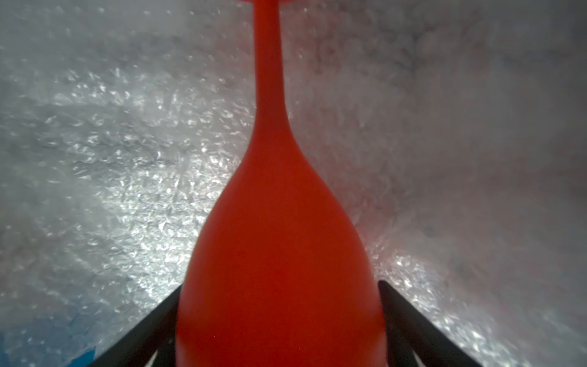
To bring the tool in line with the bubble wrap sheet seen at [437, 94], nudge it right.
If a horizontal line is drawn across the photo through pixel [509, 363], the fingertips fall above it.
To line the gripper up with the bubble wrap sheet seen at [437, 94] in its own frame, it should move 0.071 m right and 0.078 m up.
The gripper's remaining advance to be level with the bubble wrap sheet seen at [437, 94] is 0.042 m.
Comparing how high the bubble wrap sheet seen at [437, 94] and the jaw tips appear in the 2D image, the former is higher.
